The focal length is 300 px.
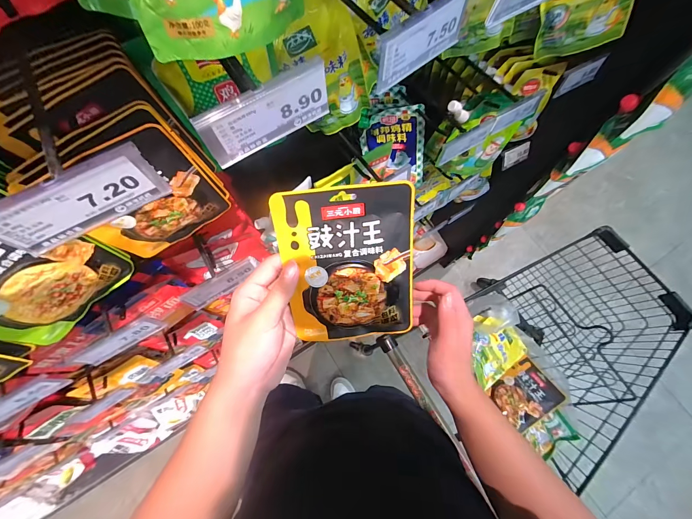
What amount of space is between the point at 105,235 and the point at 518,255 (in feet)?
5.641

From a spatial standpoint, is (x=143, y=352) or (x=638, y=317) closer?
(x=143, y=352)

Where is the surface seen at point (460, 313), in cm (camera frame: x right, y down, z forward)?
(13.3, 6.2, 34.7)

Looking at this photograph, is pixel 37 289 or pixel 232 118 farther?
pixel 37 289

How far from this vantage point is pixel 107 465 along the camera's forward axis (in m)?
1.174

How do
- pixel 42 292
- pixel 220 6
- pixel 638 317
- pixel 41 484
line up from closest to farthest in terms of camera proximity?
pixel 220 6 < pixel 42 292 < pixel 638 317 < pixel 41 484

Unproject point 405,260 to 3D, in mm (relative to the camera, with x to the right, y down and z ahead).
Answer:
(59, 1, 297)

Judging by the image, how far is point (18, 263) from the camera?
27.3 cm

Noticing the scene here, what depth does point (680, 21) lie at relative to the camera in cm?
42.8

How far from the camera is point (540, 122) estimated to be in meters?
0.708

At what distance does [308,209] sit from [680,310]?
1.051 m

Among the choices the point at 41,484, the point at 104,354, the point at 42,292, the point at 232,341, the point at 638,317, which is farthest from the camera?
the point at 41,484

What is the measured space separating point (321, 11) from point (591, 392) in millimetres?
992

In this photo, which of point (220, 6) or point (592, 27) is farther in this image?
point (592, 27)

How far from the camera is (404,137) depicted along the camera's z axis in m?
0.610

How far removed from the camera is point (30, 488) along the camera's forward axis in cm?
104.1

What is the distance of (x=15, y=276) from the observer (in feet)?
0.905

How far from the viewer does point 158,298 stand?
480mm

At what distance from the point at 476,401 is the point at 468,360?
0.048m

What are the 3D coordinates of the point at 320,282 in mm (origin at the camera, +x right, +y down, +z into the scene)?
(-25, 23, 294)

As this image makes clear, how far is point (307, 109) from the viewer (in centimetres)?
23.7

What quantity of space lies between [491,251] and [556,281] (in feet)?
1.703

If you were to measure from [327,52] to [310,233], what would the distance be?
0.825 feet
